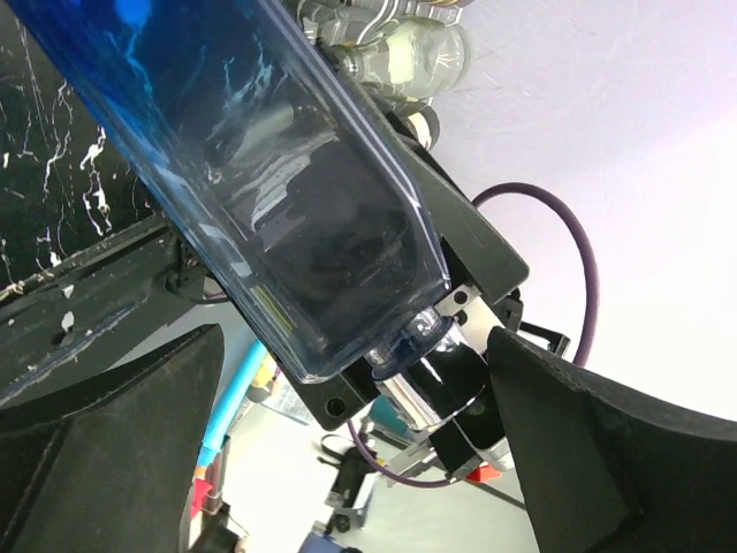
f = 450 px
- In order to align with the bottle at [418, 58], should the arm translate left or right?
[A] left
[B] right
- B
